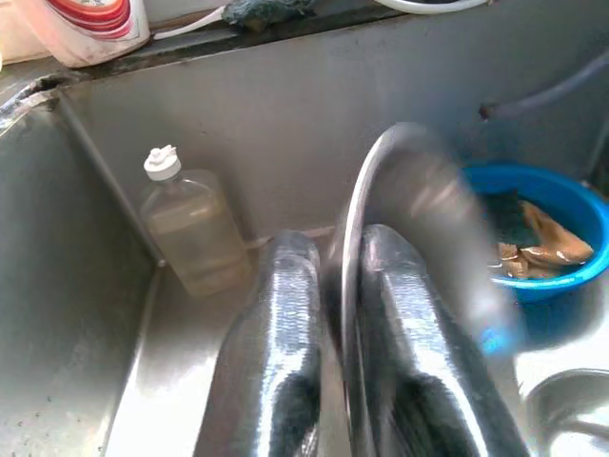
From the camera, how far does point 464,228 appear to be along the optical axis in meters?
0.194

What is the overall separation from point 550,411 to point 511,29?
30.2 centimetres

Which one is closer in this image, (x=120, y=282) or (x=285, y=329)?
(x=285, y=329)

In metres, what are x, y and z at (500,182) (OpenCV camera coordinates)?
(0.197, -0.045, 0.387)

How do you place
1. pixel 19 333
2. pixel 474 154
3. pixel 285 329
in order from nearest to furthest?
1. pixel 285 329
2. pixel 19 333
3. pixel 474 154

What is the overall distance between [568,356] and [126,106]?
41.9 centimetres

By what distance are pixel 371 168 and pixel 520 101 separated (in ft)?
1.068

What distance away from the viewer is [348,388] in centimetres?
7.3

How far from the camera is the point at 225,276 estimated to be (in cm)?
38.8

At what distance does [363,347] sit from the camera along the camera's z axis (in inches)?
2.90

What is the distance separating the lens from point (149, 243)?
409mm

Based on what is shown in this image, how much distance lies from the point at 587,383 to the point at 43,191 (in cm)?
41.8

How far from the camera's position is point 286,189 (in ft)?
1.295

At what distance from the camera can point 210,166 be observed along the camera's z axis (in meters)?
0.370

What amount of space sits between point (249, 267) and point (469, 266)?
0.261m

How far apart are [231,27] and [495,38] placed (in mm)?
223

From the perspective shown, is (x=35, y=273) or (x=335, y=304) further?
(x=35, y=273)

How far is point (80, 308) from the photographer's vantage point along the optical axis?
0.298 metres

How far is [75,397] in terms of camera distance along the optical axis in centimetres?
27.5

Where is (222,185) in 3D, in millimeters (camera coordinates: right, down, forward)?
(-88, -41, 384)

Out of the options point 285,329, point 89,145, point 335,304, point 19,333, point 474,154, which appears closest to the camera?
point 285,329

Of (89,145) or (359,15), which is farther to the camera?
(89,145)

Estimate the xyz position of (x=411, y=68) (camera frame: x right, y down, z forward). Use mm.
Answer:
(89, -137, 327)
